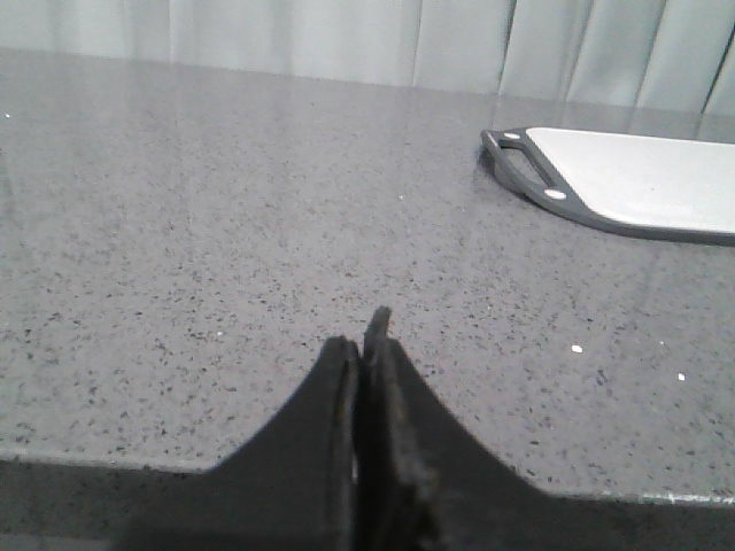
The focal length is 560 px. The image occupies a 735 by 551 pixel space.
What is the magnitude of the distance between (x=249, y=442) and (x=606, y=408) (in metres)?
0.184

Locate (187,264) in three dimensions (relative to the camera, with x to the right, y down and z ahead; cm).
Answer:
(-9.2, 0.7, 28.7)

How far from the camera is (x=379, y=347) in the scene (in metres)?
0.112

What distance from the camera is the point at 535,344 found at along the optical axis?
0.831ft

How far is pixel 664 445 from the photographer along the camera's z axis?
205 millimetres

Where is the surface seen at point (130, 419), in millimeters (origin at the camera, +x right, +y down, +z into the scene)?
(-81, 58, 194)

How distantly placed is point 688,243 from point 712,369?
14.4 centimetres

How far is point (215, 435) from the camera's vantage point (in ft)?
0.626

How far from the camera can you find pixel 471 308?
275 mm

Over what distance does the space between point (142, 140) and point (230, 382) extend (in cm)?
30.4

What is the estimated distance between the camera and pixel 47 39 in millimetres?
721

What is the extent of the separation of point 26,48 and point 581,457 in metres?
0.808

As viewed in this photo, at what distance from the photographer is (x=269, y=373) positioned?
8.67 inches

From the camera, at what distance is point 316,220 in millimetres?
349

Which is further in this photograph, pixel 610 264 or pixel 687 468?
pixel 610 264

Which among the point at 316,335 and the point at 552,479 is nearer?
the point at 552,479

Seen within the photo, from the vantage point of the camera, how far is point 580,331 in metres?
0.267

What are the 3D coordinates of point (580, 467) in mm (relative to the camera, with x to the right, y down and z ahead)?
(72, 74, 193)

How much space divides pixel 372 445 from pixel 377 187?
1.053 ft

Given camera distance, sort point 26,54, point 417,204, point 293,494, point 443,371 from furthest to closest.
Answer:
1. point 26,54
2. point 417,204
3. point 443,371
4. point 293,494

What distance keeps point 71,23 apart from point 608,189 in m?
0.667

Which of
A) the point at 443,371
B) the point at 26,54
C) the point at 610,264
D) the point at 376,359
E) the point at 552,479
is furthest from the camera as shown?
the point at 26,54
